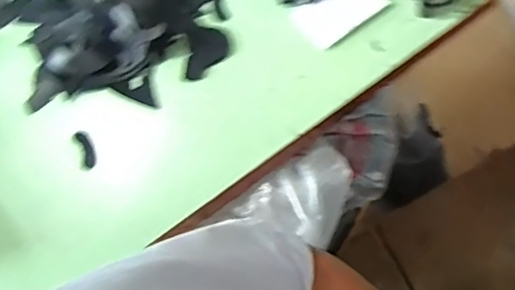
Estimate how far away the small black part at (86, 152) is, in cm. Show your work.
Opposite edges: (79, 131), (92, 169)
Actual size ~ 6.7 cm
Size in pixels = sqrt((92 - 79)**2 + (169 - 131)**2) = 40 px
Focal length ~ 490 px
Distance = focal length * actual size / size in pixels = 490 * 6.7 / 40 = 82.1 cm
